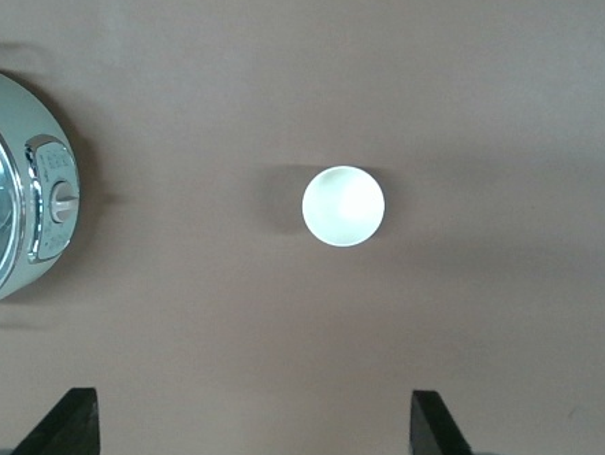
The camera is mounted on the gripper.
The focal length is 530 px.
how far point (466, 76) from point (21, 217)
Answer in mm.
454 mm
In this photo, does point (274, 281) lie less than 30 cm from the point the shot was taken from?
no
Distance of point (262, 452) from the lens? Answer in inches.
26 in
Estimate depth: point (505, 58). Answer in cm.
55 cm
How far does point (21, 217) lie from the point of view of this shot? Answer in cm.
46 cm
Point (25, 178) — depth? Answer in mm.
455 mm
